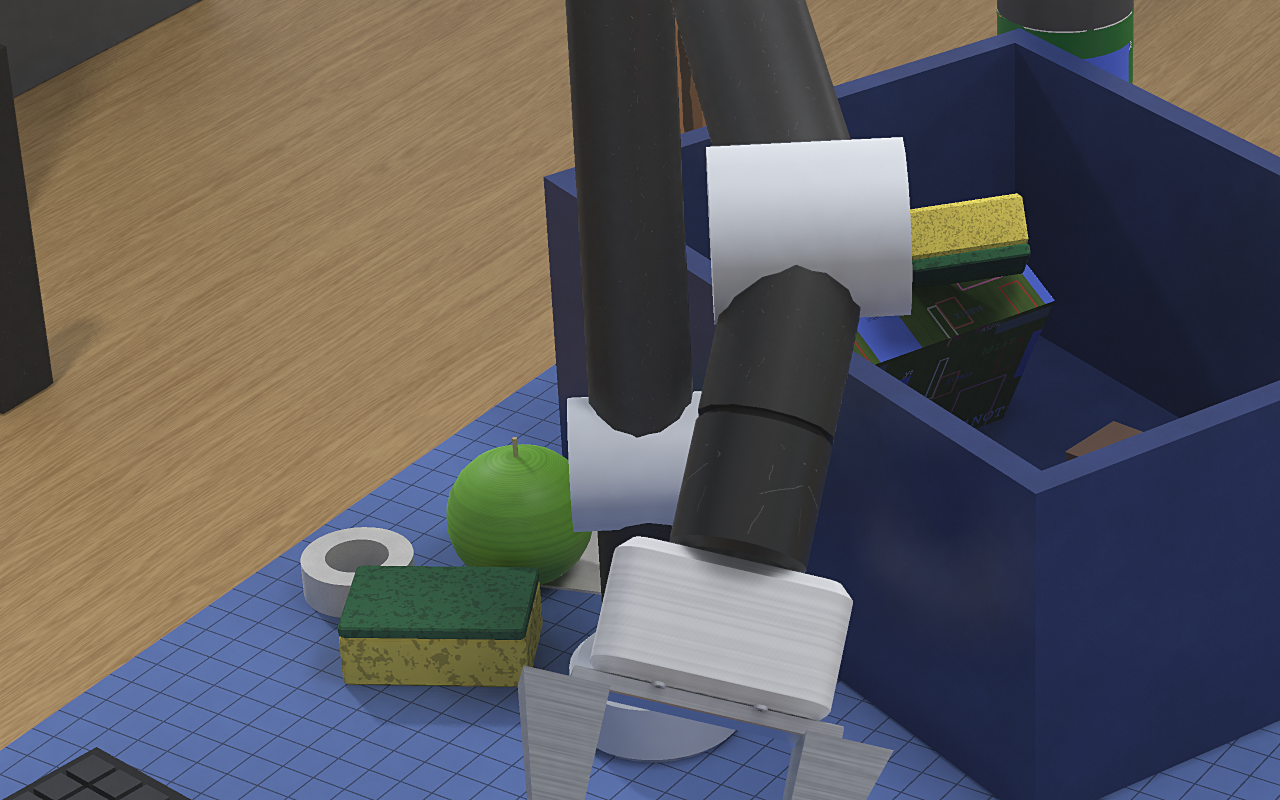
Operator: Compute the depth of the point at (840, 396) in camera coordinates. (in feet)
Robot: Around 4.1 ft.
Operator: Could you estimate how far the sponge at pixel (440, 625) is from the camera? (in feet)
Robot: Approximately 5.8 ft.
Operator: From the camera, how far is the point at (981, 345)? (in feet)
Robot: It's 6.3 ft away.
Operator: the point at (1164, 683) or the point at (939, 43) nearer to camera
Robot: The point at (1164, 683) is nearer.
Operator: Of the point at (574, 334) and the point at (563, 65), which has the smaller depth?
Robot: The point at (574, 334), I think.
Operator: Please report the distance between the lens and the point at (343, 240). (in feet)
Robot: 12.8 ft from the camera.
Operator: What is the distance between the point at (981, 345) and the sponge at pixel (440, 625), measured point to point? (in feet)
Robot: Roughly 1.1 ft in a straight line.
